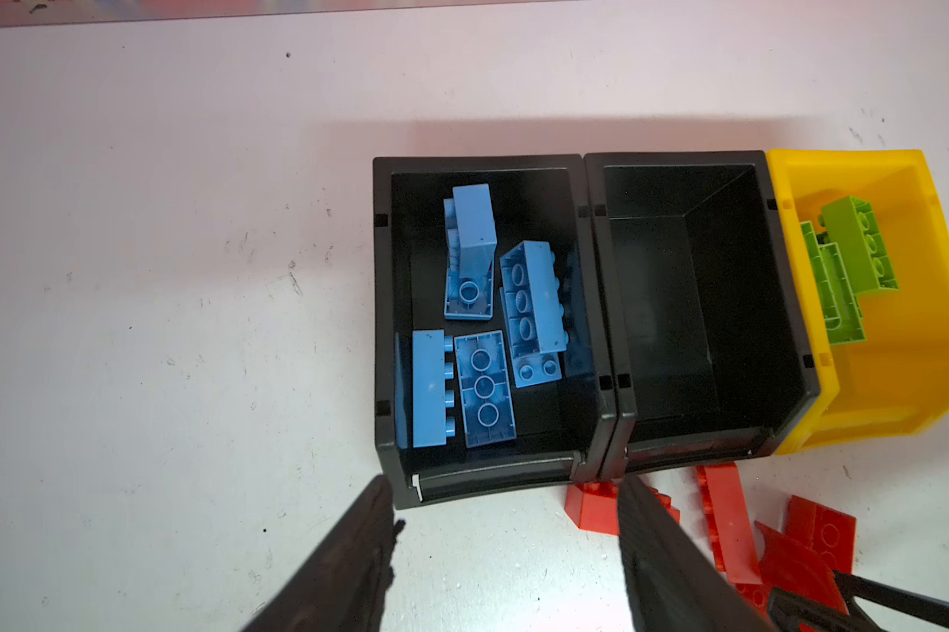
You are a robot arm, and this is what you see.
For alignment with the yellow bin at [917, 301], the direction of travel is right.
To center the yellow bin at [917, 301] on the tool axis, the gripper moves 30 cm right and 5 cm down.
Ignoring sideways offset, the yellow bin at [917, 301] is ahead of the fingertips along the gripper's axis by 18 cm.
